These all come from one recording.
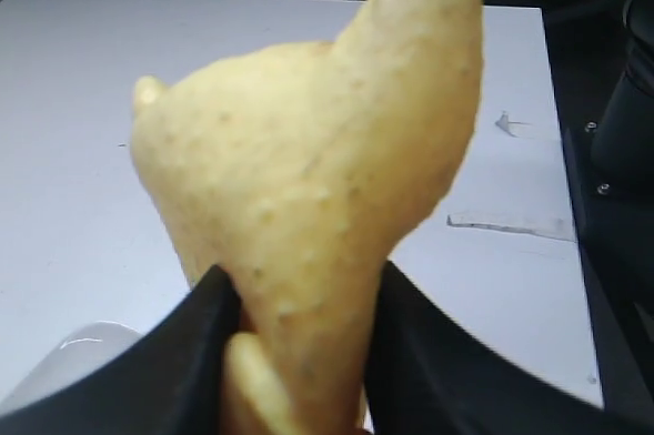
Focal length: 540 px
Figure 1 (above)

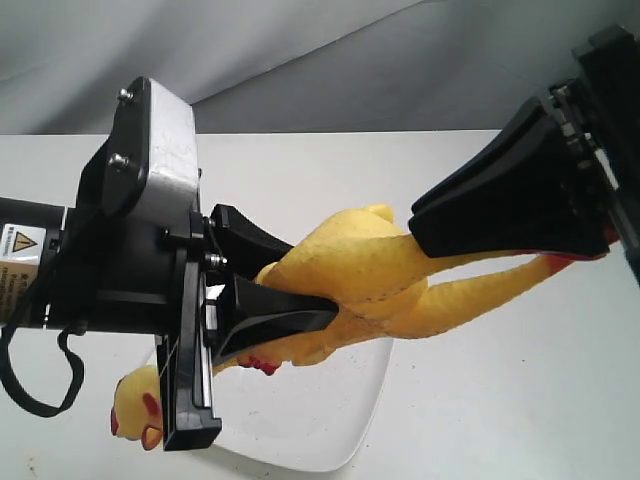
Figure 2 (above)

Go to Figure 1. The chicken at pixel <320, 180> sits 4 cm from the gripper's fingertips.
